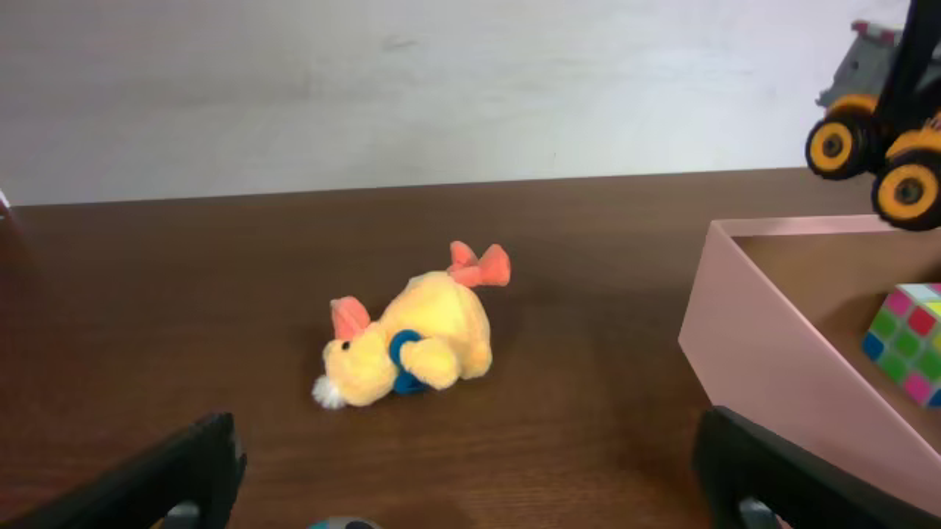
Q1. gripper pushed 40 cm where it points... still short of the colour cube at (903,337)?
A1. nope

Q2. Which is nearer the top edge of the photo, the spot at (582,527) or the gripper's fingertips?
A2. the gripper's fingertips

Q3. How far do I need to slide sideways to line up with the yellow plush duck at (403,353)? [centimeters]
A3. left 4.3 cm

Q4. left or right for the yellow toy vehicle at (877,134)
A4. right

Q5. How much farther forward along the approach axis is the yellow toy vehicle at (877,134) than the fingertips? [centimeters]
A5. around 15.2 cm

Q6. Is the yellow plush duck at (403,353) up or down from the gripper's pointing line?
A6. down

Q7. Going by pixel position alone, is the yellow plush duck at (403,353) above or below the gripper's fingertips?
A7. above

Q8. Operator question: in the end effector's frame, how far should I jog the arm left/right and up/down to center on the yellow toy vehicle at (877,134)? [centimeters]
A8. right 18.7 cm, then up 3.1 cm

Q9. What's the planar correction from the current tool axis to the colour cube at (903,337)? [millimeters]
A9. right 284 mm, then down 107 mm

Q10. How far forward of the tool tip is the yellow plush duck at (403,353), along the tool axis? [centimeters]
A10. around 17.2 cm

